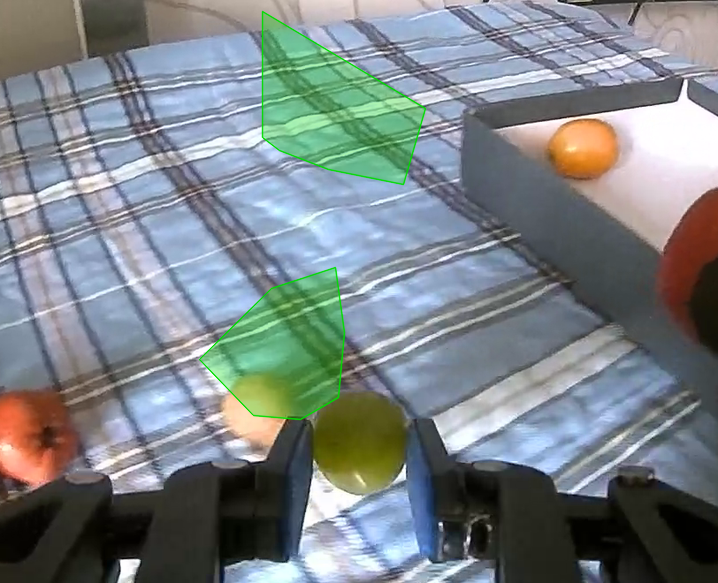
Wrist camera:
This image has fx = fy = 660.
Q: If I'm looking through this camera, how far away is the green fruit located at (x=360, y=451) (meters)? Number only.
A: 0.154
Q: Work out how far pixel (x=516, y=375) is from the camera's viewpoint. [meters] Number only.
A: 0.230
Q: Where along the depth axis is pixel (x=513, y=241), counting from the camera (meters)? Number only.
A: 0.293
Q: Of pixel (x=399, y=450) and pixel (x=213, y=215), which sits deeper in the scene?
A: pixel (x=213, y=215)
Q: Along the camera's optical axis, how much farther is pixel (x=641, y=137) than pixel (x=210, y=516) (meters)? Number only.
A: 0.269
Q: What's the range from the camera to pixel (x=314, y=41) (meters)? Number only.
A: 0.453
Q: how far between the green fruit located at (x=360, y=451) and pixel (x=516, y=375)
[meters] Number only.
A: 0.095
